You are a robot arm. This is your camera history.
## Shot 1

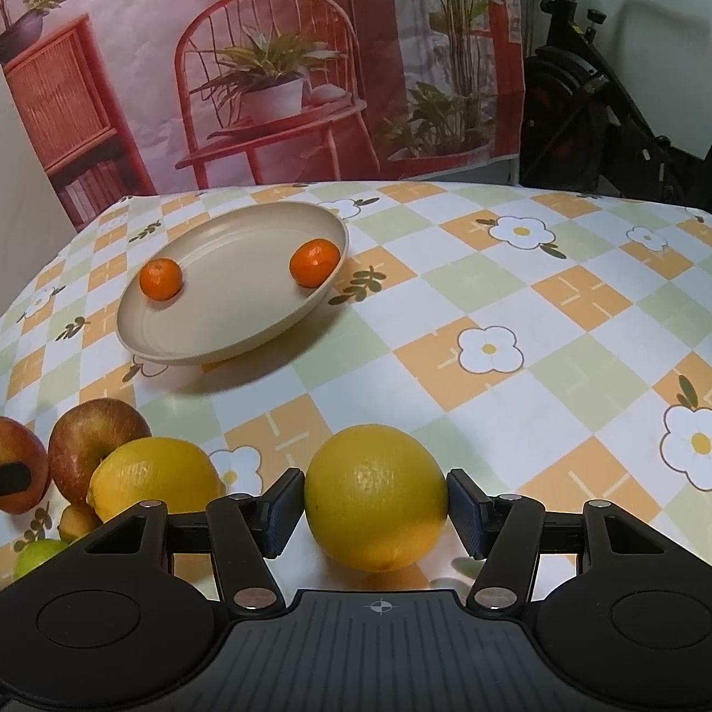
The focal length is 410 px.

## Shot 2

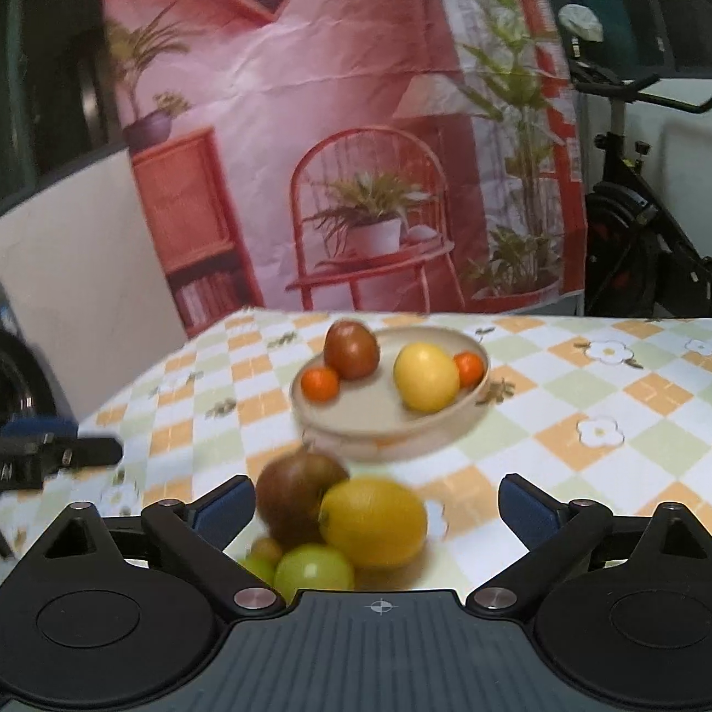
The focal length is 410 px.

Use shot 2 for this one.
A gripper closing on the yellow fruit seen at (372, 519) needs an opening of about 0.061 meters.
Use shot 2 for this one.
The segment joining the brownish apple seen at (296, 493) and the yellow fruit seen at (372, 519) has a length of 0.056 meters.
